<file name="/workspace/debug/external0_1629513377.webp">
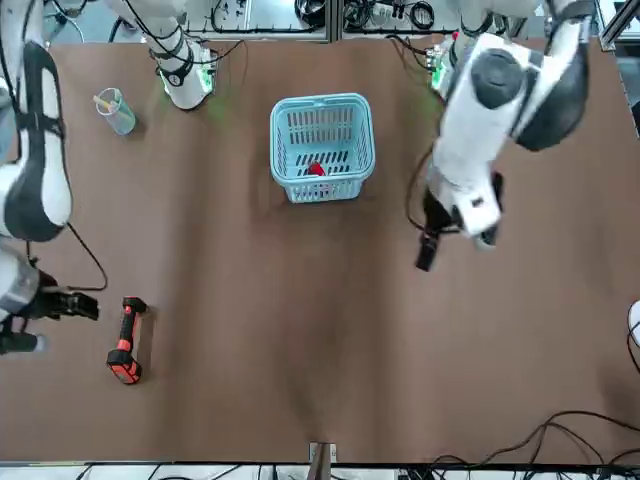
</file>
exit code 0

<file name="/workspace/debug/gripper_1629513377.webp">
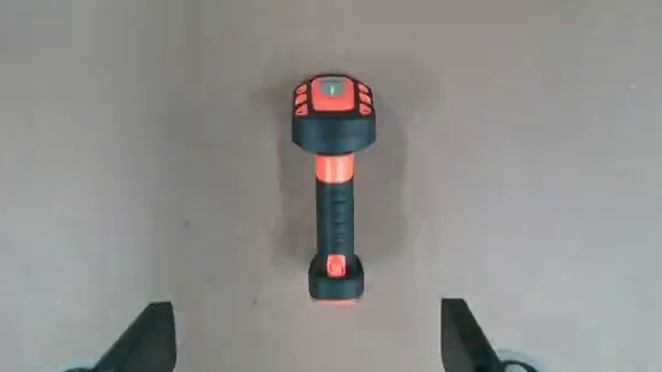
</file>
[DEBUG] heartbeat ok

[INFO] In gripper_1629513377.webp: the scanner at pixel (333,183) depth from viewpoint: 37.6 cm
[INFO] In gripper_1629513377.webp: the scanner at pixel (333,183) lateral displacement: right by 0.5 cm
